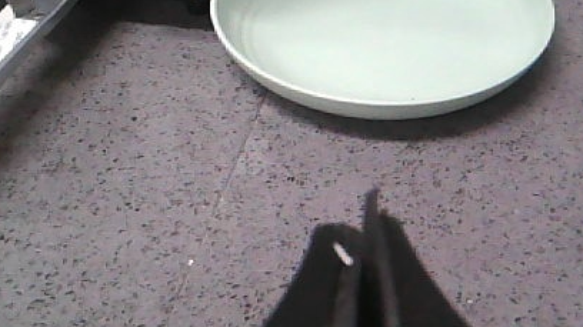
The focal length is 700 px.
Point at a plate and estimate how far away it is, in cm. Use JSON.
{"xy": [367, 20], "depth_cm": 43.2}
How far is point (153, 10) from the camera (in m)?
0.45
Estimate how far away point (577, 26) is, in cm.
43.4
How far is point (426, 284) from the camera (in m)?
0.09
